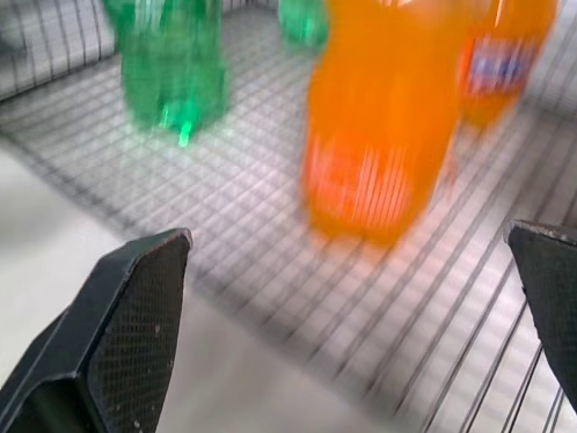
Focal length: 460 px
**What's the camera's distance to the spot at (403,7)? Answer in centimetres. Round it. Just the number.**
14

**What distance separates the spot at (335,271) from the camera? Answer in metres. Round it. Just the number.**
0.21

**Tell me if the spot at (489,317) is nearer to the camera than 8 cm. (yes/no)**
no

